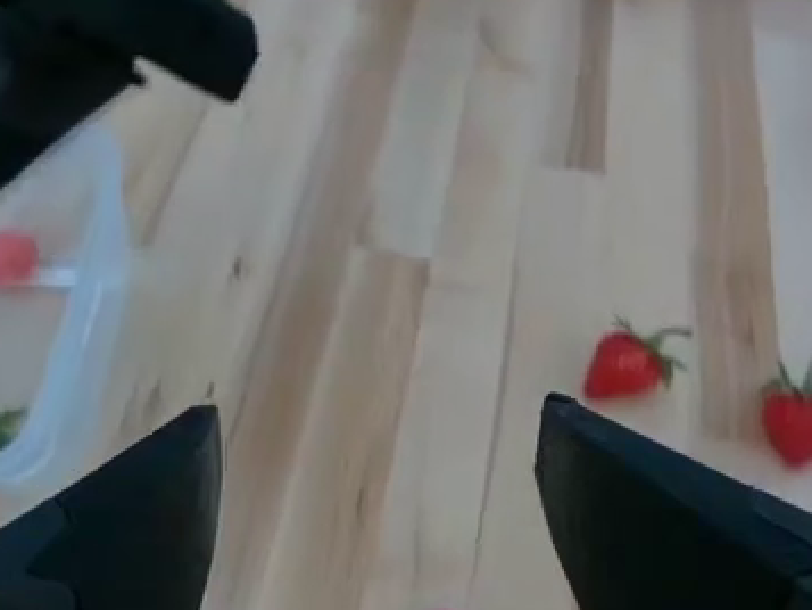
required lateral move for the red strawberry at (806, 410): right
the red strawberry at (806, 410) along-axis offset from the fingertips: 0.190 m
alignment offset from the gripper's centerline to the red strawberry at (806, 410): right: 0.209 m / down: 0.097 m
